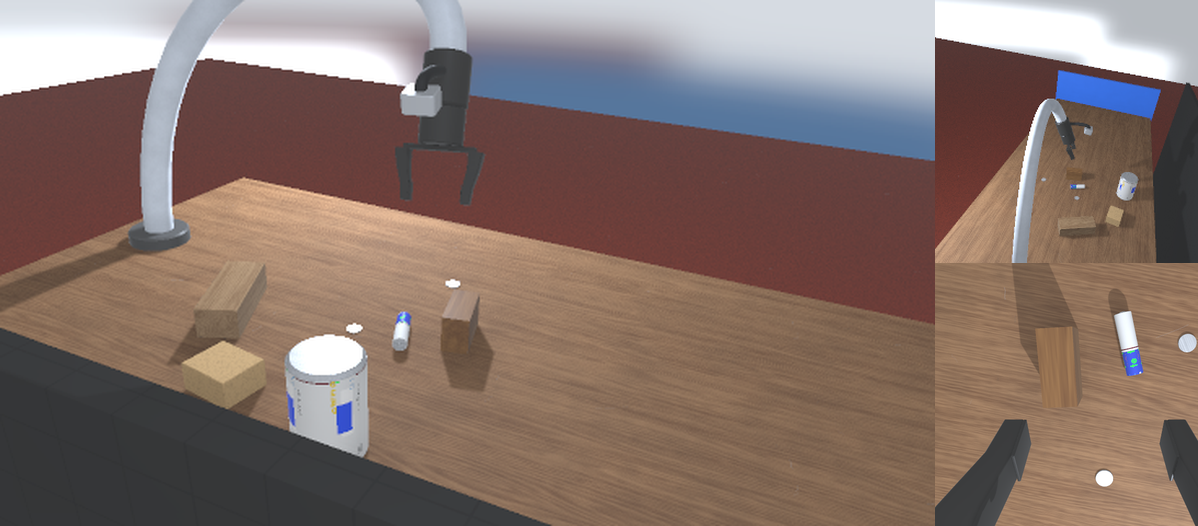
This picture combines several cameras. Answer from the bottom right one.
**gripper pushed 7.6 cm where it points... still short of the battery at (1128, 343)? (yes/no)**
Yes.

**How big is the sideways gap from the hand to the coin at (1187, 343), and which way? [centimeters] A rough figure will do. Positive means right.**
10

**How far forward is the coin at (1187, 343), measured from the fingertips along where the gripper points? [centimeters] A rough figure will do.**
17

